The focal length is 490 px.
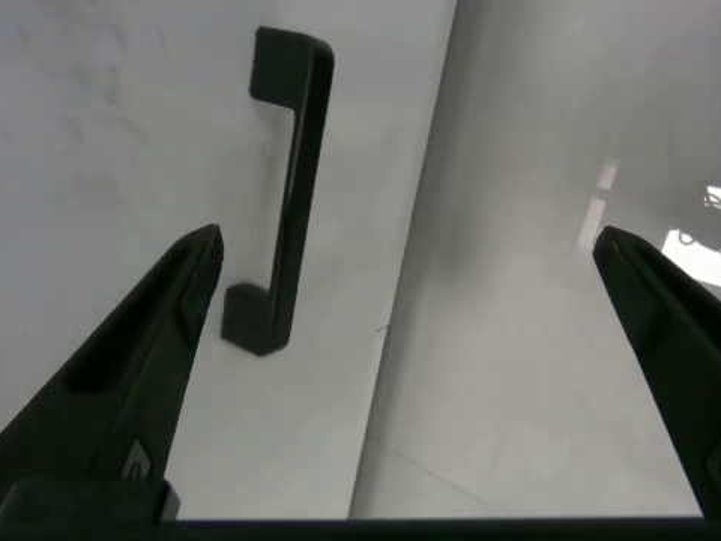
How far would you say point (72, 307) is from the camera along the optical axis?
189mm

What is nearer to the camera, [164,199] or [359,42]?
[164,199]

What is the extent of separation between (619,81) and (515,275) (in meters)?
0.198

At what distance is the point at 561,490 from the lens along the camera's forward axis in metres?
0.489

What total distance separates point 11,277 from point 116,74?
7.9 cm

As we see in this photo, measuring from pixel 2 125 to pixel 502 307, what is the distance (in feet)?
1.456

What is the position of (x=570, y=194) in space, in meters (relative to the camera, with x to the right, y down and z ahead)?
(0.198, -0.071, 0.456)

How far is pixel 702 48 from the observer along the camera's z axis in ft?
1.265

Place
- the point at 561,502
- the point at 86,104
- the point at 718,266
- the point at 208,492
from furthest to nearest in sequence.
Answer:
the point at 561,502 > the point at 718,266 > the point at 208,492 > the point at 86,104

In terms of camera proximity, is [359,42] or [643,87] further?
[643,87]

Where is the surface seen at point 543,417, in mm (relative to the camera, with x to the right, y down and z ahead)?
(187, 150, 492)

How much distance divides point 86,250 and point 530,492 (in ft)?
1.616

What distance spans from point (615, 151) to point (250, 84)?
346 millimetres

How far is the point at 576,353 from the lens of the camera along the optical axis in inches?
18.37

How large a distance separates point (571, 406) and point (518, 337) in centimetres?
8.3

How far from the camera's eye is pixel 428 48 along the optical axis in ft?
1.097

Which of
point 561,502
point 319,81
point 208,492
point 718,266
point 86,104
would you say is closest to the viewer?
point 86,104

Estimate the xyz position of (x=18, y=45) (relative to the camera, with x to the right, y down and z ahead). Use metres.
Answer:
(-0.104, -0.068, 0.153)

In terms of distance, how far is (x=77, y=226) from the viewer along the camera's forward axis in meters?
0.182

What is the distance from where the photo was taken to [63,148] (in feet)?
0.559

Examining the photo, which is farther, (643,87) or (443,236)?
(443,236)

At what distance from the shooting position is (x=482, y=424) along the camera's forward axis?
0.533m

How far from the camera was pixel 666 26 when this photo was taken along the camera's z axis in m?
0.398
